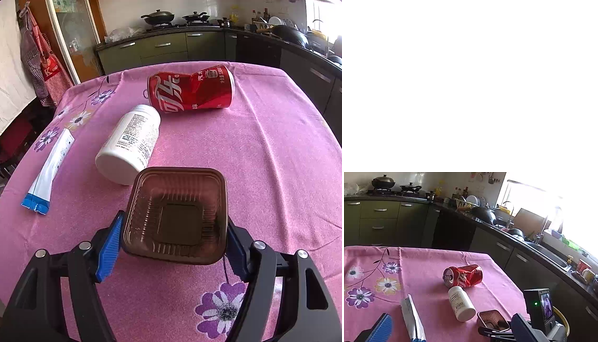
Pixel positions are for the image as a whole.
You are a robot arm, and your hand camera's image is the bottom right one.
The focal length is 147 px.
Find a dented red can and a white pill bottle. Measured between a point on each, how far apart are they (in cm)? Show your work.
Dented red can: at (463, 276), depth: about 39.4 cm
White pill bottle: at (461, 303), depth: about 31.2 cm
Gap in the image plane: about 5.9 cm
Depth gap = 39.4 - 31.2 = 8.2 cm
Distance = sqrt(gap in the image plane^2 + depth gap^2) = sqrt(5.9^2 + 8.2^2) = 10.1 cm
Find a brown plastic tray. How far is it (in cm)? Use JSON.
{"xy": [492, 320], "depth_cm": 32.9}
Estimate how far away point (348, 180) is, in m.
1.248
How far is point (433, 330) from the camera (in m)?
0.282
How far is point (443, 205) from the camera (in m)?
1.598
